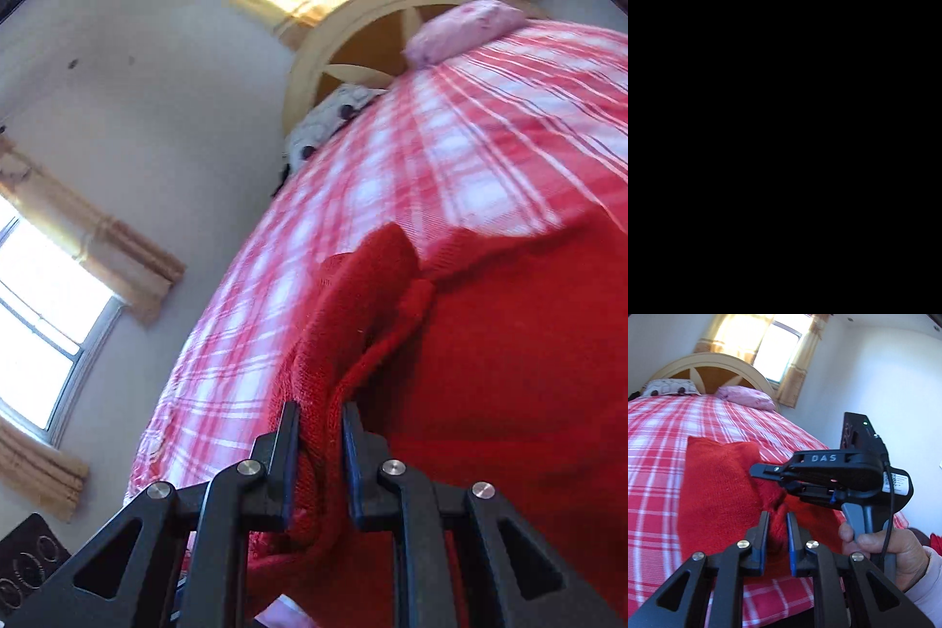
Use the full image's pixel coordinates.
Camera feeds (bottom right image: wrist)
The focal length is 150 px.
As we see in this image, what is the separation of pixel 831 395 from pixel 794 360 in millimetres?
745

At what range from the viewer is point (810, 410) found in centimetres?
221.1

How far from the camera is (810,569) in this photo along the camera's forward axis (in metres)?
0.065

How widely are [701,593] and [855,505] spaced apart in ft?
0.478

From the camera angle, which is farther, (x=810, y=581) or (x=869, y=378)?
(x=869, y=378)

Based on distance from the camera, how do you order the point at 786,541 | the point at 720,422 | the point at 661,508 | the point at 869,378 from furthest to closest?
the point at 869,378 → the point at 720,422 → the point at 661,508 → the point at 786,541

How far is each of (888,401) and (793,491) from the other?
5.924ft

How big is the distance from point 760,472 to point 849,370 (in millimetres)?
2307

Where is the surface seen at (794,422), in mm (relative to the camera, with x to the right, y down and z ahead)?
(154, -742, 2194)

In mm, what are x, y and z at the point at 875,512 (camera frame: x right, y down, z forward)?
(90, 39, 121)

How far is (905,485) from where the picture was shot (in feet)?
0.336

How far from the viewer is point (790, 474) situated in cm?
14.5

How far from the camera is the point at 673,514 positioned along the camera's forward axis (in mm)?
157

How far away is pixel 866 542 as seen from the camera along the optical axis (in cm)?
10.8

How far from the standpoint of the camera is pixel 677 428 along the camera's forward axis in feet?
1.278

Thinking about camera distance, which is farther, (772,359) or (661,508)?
(772,359)

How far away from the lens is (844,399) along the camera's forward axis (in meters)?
1.752

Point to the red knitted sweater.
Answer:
(720, 492)
